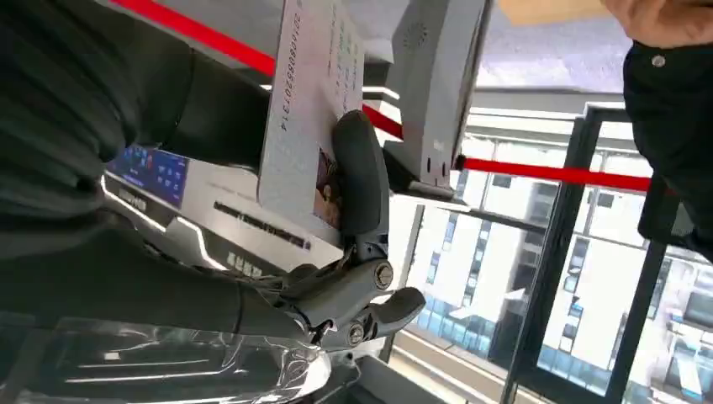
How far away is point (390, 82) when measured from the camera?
327.1 cm

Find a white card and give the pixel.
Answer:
(310, 101)

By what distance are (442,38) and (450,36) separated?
0.047 metres

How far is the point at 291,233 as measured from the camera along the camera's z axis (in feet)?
12.555

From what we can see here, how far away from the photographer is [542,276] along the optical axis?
3.123 metres

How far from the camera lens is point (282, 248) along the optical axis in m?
3.881

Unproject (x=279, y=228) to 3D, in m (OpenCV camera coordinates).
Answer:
(-0.840, 0.257, 3.944)

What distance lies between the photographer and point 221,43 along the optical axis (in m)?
0.771

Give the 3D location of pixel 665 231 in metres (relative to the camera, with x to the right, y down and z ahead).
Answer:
(0.803, 0.071, 0.937)

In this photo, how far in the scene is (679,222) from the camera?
0.915m

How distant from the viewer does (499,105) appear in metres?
3.267

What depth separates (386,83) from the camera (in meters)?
3.291

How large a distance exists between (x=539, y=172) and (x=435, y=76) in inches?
20.58

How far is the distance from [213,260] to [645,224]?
458.5 centimetres

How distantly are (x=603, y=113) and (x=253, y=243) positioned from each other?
365.1 centimetres
